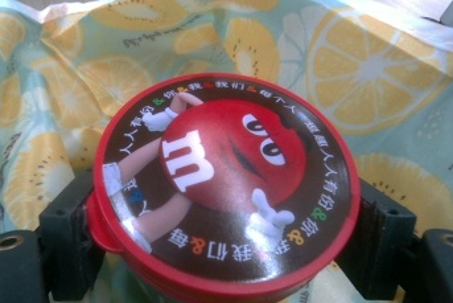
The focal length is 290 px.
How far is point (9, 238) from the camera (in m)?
0.061
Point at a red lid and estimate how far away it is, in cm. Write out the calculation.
Location: (223, 201)
Edges: (122, 110), (323, 267)
Size in the image = √((323 − 122)² + (267 − 110)²) = 255 px
Real size ≈ 5.9 cm
Distance from the camera = focal length × real size ÷ size in the image = 290 × 5.9 ÷ 255 = 6.7 cm
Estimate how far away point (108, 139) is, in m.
0.071
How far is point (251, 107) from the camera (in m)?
0.076
